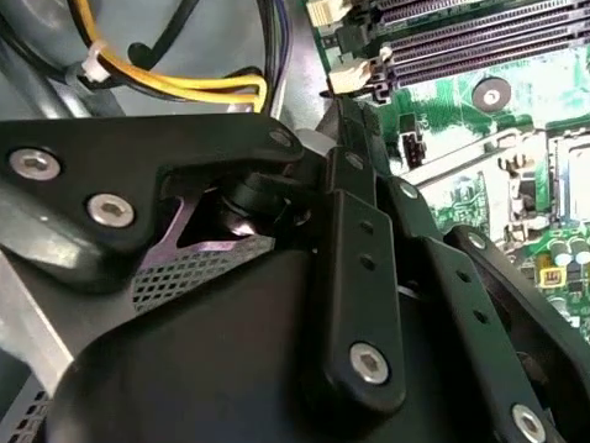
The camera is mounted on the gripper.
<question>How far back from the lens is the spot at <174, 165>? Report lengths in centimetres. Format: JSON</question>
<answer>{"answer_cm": 9.2}</answer>
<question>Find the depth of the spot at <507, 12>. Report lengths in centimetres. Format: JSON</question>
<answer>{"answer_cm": 13.4}</answer>
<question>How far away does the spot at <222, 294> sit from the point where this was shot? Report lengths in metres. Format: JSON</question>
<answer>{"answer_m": 0.076}</answer>
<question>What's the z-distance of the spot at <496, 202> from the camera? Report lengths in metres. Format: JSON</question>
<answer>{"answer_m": 0.175}</answer>
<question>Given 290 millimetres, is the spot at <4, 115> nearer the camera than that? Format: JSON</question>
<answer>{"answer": true}</answer>
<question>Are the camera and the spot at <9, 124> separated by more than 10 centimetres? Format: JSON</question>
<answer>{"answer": false}</answer>
